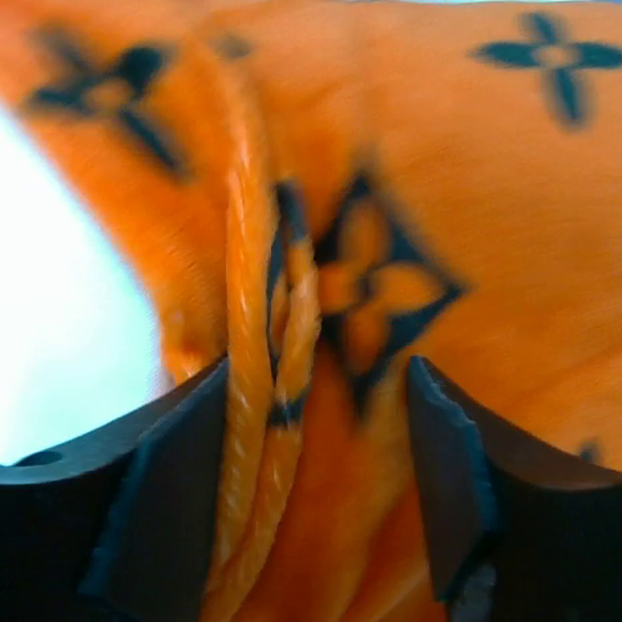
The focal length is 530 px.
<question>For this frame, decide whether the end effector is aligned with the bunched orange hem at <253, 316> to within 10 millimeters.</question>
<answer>No</answer>
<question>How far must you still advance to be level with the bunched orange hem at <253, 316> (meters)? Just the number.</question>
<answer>0.007</answer>
